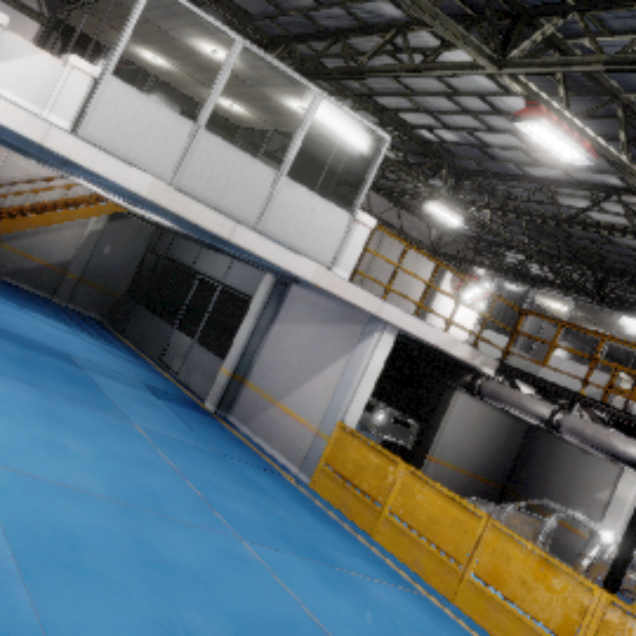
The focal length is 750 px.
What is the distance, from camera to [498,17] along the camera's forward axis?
12.8 meters

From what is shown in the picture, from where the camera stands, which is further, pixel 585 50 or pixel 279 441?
pixel 279 441

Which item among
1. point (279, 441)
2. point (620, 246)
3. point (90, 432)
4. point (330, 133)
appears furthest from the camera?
point (620, 246)

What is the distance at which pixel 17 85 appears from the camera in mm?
11036

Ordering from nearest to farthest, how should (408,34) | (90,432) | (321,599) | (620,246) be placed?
(321,599) < (90,432) < (408,34) < (620,246)

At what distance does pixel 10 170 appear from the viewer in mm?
22469

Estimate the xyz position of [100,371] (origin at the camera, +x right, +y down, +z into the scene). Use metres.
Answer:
(-5.09, 1.18, 17.12)

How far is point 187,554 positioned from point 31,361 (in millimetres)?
6846

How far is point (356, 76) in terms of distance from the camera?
15.2m

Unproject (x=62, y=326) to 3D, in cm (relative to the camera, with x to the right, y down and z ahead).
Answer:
(-723, 22, 2047)

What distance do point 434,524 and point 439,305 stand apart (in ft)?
69.0

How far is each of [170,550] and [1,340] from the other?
7722 mm

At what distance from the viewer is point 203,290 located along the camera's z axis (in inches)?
1097

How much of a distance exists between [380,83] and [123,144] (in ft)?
28.0

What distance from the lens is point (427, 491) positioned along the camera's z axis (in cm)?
1483

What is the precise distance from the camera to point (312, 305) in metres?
18.8

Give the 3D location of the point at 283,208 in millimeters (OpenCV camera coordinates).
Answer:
(-737, -2158, 14504)

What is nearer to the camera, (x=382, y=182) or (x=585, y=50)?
(x=585, y=50)

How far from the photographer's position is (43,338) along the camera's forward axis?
17.4 meters

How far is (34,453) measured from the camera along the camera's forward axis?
9.65 metres

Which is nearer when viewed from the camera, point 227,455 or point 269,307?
point 227,455

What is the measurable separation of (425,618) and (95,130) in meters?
8.87

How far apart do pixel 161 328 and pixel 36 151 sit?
9388mm
